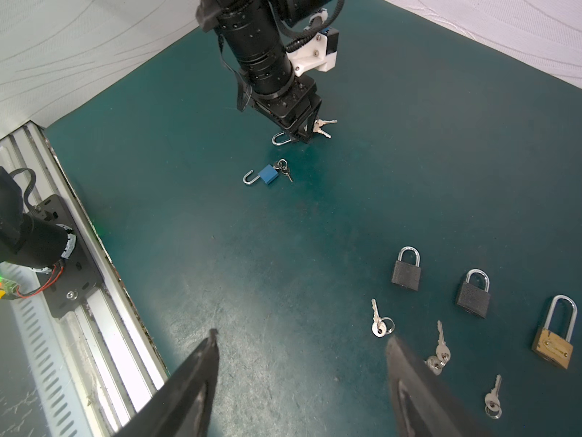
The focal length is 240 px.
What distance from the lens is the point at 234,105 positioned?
47.1 centimetres

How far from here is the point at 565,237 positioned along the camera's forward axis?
0.977 ft

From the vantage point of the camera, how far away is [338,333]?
301 mm

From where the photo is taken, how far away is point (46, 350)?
0.347 meters

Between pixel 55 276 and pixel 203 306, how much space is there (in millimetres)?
229

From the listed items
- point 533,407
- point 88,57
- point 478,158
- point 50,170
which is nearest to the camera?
point 533,407

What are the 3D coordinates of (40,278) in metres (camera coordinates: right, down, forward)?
(-0.362, 0.081, 0.378)

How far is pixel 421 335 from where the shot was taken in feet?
0.937

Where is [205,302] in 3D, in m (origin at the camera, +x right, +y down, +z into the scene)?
(-0.114, 0.106, 0.341)

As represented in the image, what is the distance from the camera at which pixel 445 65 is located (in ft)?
1.413

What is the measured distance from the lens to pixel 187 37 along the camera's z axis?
1.893 feet

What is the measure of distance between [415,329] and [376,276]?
0.231 feet

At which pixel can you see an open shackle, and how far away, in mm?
[268, 175], 388 mm

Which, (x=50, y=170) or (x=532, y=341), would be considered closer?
(x=532, y=341)

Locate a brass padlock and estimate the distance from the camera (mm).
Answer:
(552, 346), 252 mm

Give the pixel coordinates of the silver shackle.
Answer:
[280,137]

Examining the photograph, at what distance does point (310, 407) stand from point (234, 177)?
0.312 m

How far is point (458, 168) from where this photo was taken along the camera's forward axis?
35.5cm

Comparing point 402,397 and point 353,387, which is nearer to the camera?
point 402,397

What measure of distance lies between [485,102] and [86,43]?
30.07 inches
